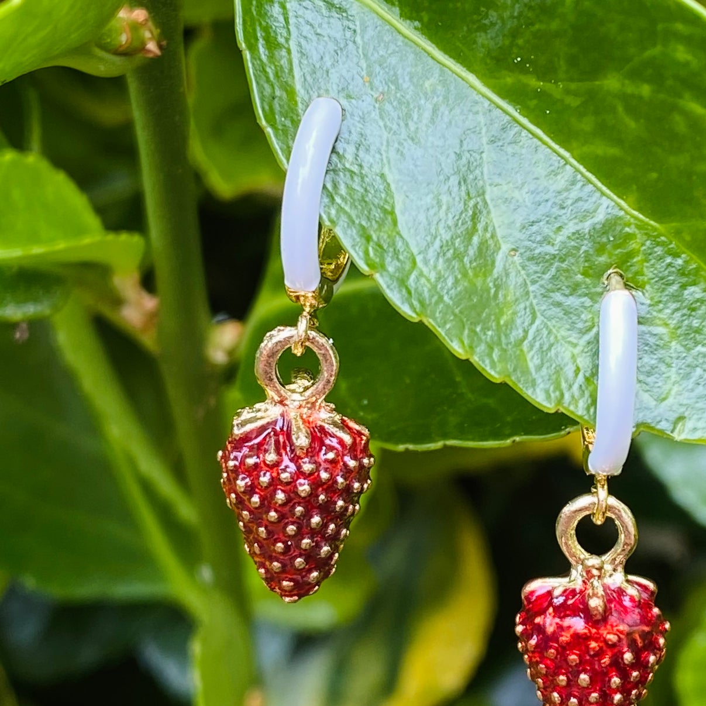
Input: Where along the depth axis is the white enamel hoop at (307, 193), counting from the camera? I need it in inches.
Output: 3.6 inches
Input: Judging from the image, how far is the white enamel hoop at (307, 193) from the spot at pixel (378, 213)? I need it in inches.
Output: 0.2 inches
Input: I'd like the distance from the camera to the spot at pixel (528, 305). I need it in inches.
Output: 3.7 inches
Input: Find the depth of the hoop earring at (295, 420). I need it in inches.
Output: 3.8 inches
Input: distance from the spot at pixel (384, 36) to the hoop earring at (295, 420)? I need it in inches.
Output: 1.0 inches
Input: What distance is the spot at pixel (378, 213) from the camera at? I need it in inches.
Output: 3.7 inches
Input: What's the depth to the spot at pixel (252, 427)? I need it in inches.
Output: 3.8 inches
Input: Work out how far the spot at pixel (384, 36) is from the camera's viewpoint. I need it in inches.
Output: 3.7 inches
